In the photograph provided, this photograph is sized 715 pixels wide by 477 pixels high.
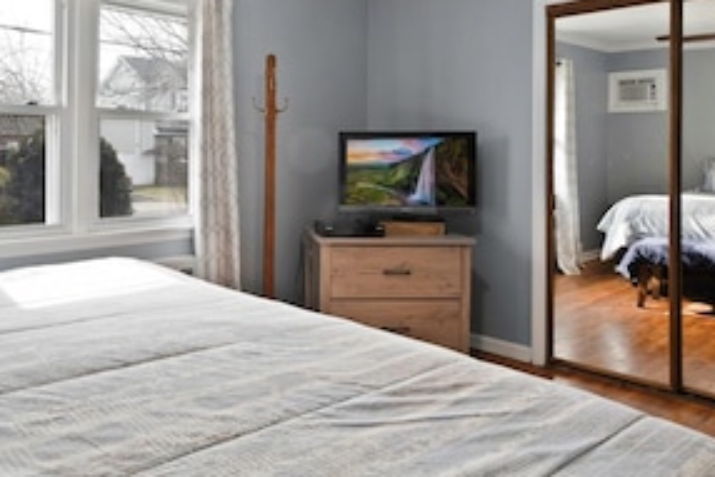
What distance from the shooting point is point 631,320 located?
3.92m

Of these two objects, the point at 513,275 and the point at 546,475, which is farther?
the point at 513,275

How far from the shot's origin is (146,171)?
11.1 feet

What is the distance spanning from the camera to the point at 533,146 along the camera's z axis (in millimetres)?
3991

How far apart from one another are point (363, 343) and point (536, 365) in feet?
8.57

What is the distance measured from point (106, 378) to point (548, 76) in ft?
10.6

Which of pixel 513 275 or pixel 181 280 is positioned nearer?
pixel 181 280

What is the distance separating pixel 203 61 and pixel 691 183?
2552 millimetres

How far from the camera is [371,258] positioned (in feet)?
12.3

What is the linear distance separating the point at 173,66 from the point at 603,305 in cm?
273

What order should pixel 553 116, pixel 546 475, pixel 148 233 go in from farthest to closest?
pixel 553 116 > pixel 148 233 > pixel 546 475

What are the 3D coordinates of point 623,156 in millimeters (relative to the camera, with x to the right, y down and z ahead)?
(1370, -481, 3793)

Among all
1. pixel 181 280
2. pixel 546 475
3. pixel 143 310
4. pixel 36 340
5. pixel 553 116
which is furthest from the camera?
pixel 553 116

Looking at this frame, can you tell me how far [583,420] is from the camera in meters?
1.38

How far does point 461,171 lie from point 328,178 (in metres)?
0.87

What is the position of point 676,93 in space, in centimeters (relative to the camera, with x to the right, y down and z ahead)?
(156, -77, 359)

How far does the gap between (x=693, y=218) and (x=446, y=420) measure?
280 cm

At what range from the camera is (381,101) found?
14.9ft

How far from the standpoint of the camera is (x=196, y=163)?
341 centimetres

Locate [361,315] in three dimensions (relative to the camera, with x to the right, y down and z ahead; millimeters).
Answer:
(-21, 405, 3807)

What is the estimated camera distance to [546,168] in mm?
3990

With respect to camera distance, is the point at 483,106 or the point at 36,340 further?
the point at 483,106

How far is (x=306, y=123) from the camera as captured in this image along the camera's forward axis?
13.6ft
